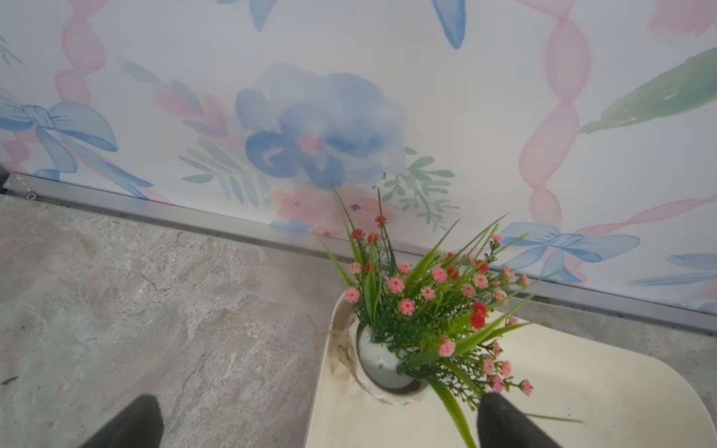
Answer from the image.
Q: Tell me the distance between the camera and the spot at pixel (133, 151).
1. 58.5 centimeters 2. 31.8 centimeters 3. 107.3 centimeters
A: 2
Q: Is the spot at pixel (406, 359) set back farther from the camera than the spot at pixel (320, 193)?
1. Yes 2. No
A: 2
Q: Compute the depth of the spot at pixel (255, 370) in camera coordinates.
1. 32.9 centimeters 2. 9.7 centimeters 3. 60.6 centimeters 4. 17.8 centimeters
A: 1
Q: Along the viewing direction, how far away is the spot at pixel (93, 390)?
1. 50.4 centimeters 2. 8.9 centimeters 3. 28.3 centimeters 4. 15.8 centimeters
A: 3
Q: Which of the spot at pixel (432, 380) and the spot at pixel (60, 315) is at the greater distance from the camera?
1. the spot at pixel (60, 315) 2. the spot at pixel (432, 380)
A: 1
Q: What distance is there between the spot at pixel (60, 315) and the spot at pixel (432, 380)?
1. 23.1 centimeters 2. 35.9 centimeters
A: 2
